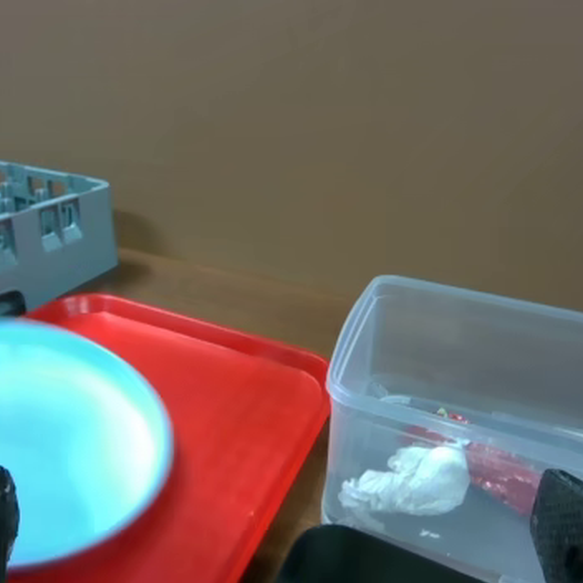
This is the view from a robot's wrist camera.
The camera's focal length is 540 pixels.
Relative to where the hand is now, is the red serving tray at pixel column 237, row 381 left or right?
left
Exercise: find the lateral displacement from the fingertips to the plate at pixel column 12, row 396. (in centimetres)
left by 18.3 cm
what depth is the plate at pixel column 12, row 396 at
(in centimetres)
37.0 cm
